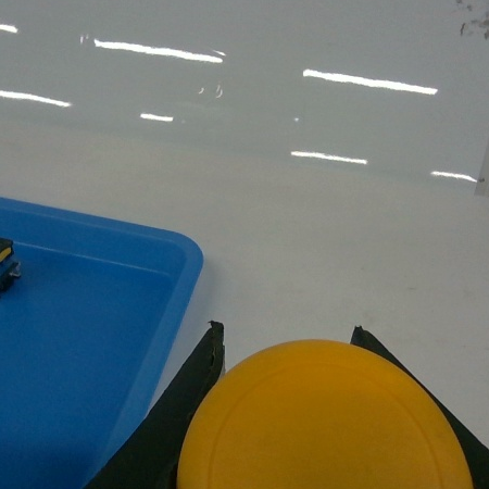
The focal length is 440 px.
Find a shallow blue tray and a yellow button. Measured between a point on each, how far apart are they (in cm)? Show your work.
Shallow blue tray: at (21, 388), depth ≈ 27.3 cm
Yellow button: at (318, 417), depth ≈ 6.4 cm
Difference across the image ≈ 16.7 cm
Depth difference = 27.3 - 6.4 = 20.9 cm
Straight-line distance = √(difference across the image² + depth difference²) = √(16.7² + 20.9²) = 26.8 cm
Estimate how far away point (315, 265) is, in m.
0.407
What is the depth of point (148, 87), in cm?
55.8
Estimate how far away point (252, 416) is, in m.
0.065
